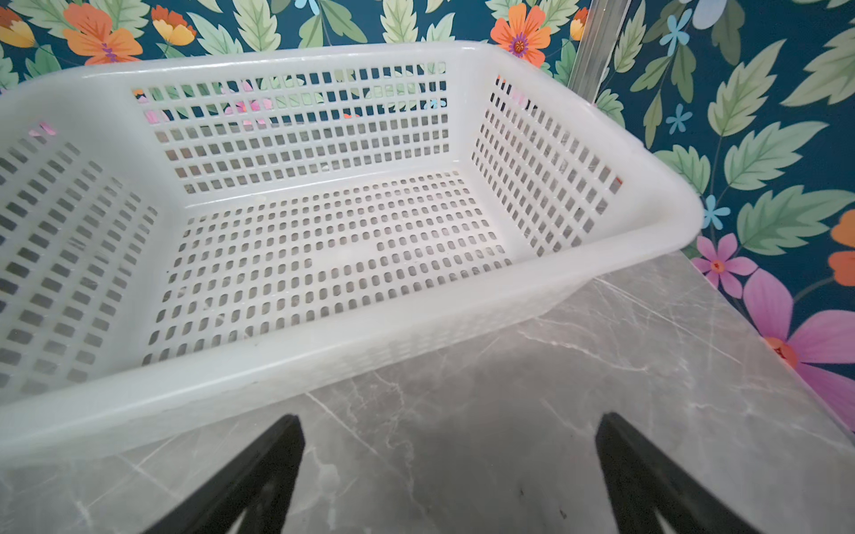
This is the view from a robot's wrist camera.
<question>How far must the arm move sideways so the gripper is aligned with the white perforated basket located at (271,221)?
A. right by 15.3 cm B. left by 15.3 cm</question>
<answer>B</answer>
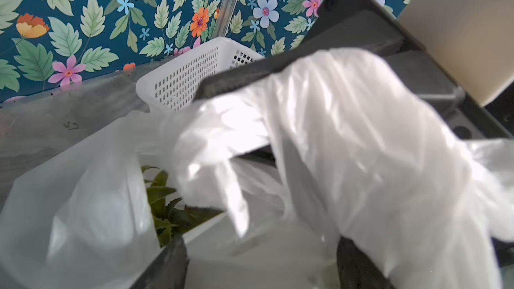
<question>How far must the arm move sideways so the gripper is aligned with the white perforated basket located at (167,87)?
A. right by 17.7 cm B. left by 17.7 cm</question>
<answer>B</answer>
